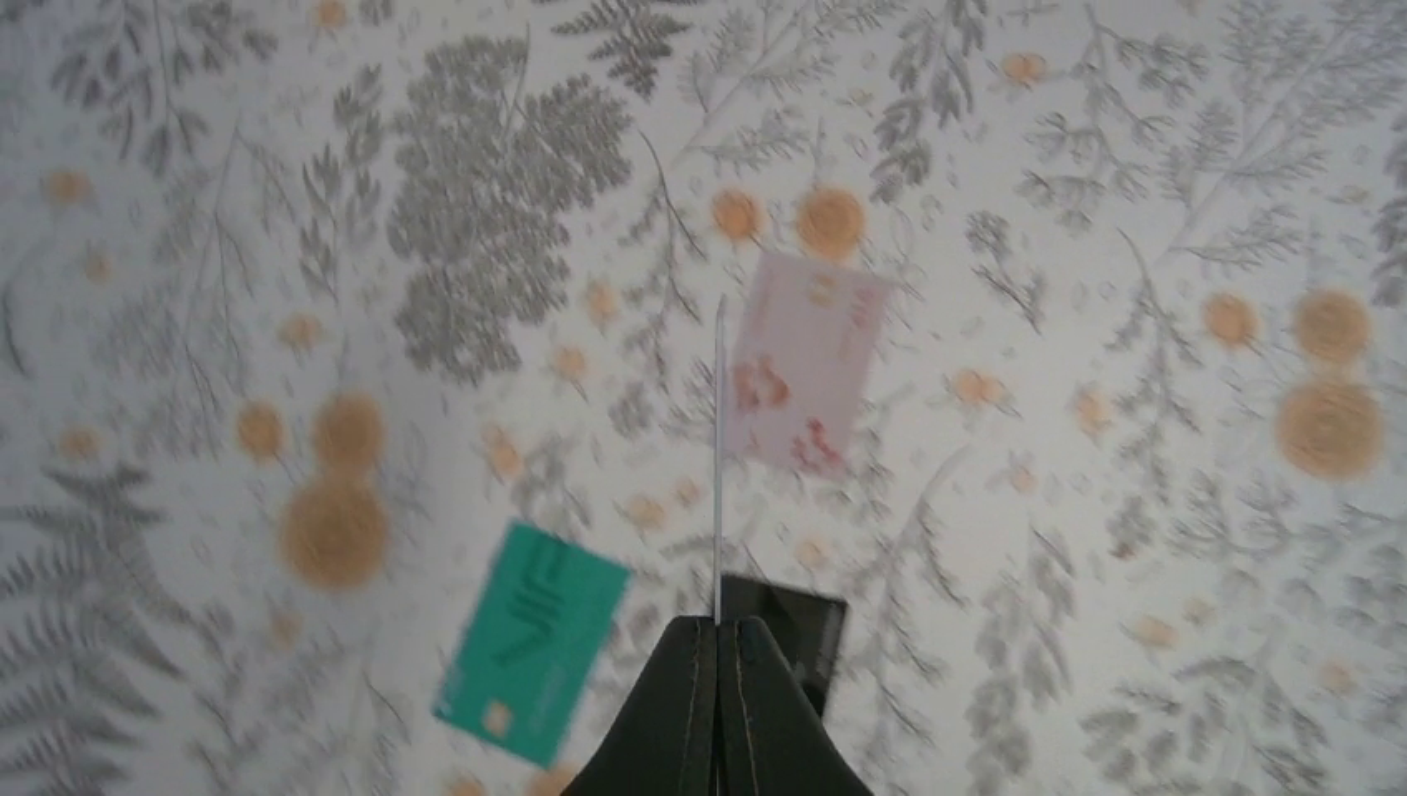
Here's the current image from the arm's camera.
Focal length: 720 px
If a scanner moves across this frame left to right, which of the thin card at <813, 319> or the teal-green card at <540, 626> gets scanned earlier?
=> the teal-green card
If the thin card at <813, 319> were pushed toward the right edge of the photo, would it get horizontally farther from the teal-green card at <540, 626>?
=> yes
